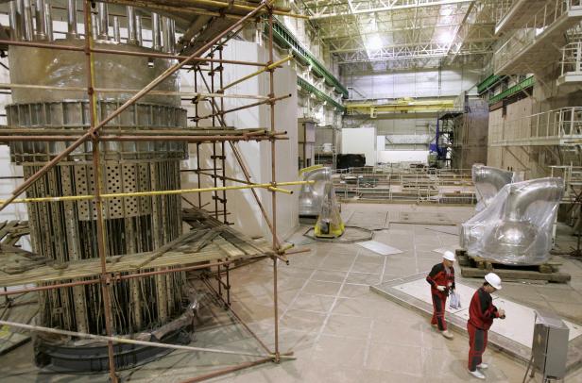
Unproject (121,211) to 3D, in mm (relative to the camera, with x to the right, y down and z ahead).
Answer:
(-2451, 294, 5207)

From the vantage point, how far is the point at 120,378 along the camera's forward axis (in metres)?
4.89

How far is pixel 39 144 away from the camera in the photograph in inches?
197

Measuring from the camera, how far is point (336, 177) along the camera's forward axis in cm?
2361

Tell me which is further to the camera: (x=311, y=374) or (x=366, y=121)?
(x=366, y=121)

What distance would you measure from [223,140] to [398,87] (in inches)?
1421

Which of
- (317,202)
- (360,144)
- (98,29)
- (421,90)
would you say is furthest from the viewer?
(421,90)

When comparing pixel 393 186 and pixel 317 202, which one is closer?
pixel 317 202

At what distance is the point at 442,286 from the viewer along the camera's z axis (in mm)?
5770

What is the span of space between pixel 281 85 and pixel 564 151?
10558mm

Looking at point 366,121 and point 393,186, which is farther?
point 366,121

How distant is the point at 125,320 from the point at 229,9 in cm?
479

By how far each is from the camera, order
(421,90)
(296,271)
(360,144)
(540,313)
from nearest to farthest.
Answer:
(540,313) < (296,271) < (360,144) < (421,90)

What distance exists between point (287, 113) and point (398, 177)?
16093 mm

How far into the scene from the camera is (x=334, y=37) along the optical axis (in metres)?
28.5

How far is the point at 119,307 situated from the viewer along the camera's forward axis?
17.7ft

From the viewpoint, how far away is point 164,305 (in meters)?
5.76

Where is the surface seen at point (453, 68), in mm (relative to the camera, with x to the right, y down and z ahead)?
(16202, -12258, 35812)

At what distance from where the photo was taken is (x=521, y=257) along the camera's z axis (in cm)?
808

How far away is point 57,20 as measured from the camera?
7988mm

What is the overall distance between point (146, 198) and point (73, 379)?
2.65m

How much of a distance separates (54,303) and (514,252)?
896 cm

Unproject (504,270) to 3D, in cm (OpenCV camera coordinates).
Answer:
(486, 180, 822)
